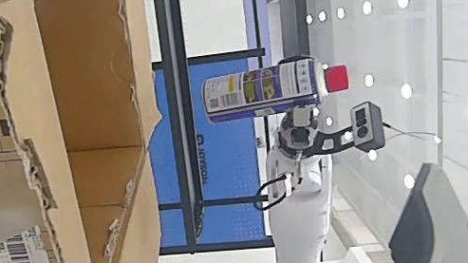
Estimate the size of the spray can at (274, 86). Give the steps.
Real span: about 19.4 cm
Edge pixels: (203, 102), (346, 72)
Span in the image = sqrt((346 - 203)^2 + (102 - 72)^2) = 146 px
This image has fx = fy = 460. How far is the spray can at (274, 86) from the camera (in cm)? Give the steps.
Distance = focal length * real span / span in the image = 460 * 19.4 / 146 = 61.1 cm
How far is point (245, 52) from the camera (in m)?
3.23
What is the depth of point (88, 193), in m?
0.50
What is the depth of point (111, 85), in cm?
57.5
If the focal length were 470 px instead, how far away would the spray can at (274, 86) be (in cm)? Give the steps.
Distance = focal length * real span / span in the image = 470 * 19.4 / 146 = 62.5 cm
